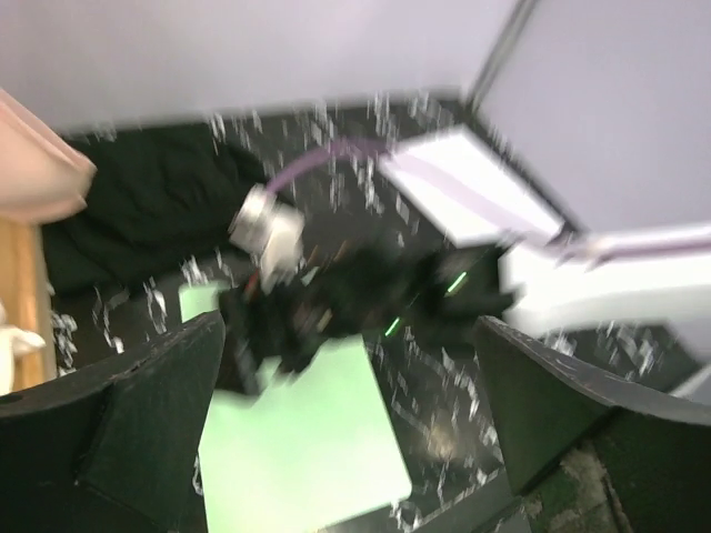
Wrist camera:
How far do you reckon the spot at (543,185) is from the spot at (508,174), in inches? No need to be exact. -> Approximately 3 inches
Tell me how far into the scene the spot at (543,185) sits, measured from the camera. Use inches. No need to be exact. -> Approximately 35 inches
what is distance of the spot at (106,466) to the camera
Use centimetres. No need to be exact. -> Approximately 8 centimetres
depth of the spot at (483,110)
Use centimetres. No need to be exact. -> Approximately 103 centimetres
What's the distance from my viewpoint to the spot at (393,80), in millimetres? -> Approximately 894 millimetres
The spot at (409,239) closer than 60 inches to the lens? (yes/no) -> Yes
